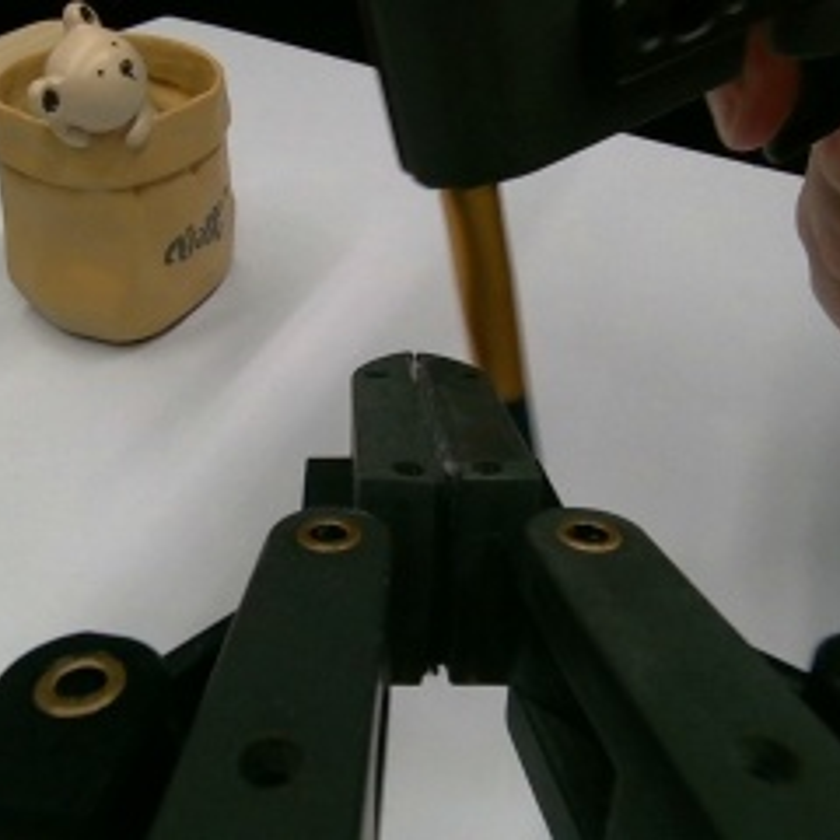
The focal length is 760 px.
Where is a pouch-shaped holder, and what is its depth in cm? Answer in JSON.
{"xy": [120, 215], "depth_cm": 23.4}
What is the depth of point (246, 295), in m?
0.29
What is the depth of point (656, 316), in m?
0.30
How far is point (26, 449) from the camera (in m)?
0.23
